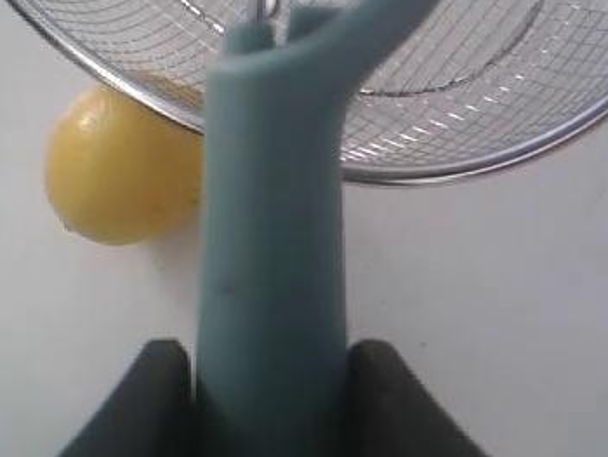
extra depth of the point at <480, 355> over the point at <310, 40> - 19.3 centimeters
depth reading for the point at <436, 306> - 30.8 centimeters
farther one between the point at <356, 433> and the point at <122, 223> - the point at <122, 223>
